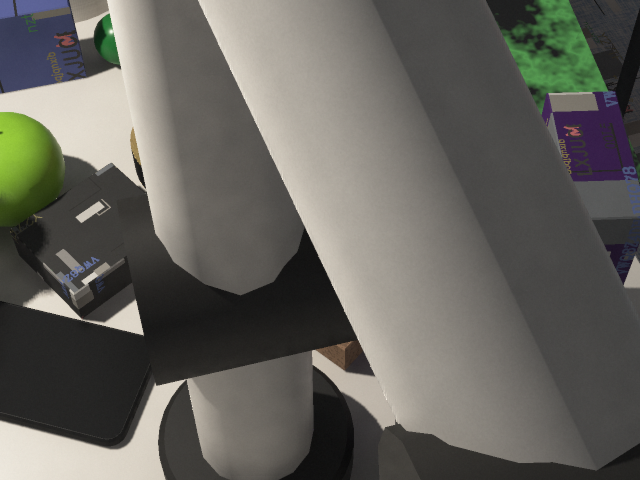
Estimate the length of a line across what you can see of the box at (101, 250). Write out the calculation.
Real size: about 7.7 cm
Edges: (61, 195), (127, 285)
Apparent size = sqrt((127 - 61)^2 + (285 - 195)^2) = 112 px
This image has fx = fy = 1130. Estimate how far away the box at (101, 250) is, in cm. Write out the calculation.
Depth = focal length * real size / apparent size = 1130 * 7.7 / 112 = 77.7 cm
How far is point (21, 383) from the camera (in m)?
0.698
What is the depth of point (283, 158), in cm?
27.7
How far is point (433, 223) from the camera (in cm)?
25.6
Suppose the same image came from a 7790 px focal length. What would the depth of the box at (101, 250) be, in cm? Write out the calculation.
Depth = focal length * real size / apparent size = 7790 * 7.7 / 112 = 535.6 cm
